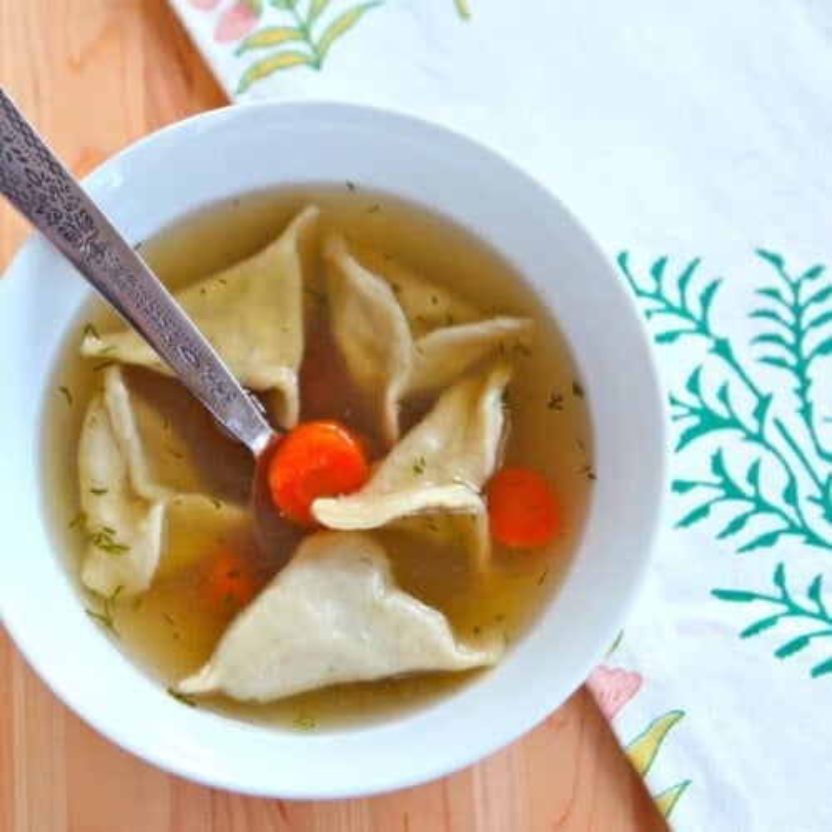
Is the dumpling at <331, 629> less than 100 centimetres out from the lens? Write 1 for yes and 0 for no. 1
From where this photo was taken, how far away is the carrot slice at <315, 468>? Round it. Around 51 centimetres.
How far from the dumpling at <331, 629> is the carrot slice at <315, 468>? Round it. 4 centimetres
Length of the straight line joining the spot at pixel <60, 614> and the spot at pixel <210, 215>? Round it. Close to 10 centimetres.
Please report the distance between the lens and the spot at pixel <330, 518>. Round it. Its depth is about 50 centimetres.
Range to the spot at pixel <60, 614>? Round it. 48 centimetres from the camera.
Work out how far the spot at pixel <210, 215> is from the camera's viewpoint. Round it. It's roughly 51 centimetres from the lens.
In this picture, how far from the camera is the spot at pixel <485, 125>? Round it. The camera is 53 centimetres from the spot at pixel <485, 125>.
